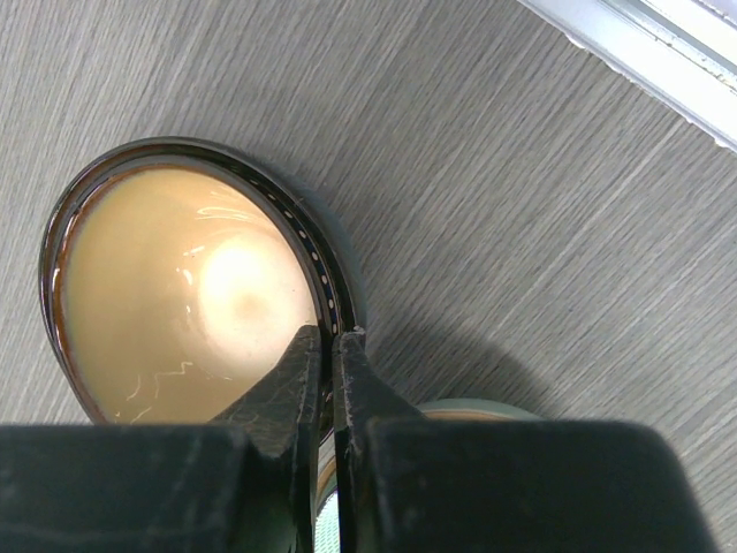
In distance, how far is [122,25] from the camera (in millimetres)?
213

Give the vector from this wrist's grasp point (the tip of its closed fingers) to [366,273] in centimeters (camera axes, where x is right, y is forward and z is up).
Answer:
(1.1, 6.9, 2.1)

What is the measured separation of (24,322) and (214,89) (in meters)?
0.18

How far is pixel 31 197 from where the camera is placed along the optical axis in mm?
247

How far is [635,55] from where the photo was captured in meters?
0.18

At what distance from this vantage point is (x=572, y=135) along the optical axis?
18.7 centimetres

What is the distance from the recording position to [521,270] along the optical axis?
0.668 ft

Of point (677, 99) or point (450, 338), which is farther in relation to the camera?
point (450, 338)

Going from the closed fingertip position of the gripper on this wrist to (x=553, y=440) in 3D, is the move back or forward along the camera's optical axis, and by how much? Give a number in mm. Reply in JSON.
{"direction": "back", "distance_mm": 114}

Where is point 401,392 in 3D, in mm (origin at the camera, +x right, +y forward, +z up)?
(15, 229, -53)

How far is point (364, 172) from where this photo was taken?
8.16 inches

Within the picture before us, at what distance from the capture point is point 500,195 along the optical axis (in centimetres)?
19.8

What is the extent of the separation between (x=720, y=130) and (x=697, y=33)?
3.3 cm

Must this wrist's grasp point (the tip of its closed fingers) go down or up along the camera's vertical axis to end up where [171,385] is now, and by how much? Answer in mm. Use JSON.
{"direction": "down", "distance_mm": 22}

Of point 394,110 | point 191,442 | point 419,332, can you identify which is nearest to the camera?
point 191,442

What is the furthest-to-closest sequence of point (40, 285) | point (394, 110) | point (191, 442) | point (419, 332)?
point (419, 332)
point (394, 110)
point (40, 285)
point (191, 442)

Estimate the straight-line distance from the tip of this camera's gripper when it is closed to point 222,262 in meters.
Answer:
0.07

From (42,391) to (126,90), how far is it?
0.606 feet

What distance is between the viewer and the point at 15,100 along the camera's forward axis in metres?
0.23

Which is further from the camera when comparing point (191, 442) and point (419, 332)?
point (419, 332)

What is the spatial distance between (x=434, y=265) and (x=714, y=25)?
12.3 cm

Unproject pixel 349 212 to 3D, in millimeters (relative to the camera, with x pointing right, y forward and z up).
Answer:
(-8, 213, 27)

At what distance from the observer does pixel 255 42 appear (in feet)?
0.67

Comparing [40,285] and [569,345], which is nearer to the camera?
[40,285]

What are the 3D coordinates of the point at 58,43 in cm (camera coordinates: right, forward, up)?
(-14.4, 22.2, 10.9)

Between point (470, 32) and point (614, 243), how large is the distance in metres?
0.10
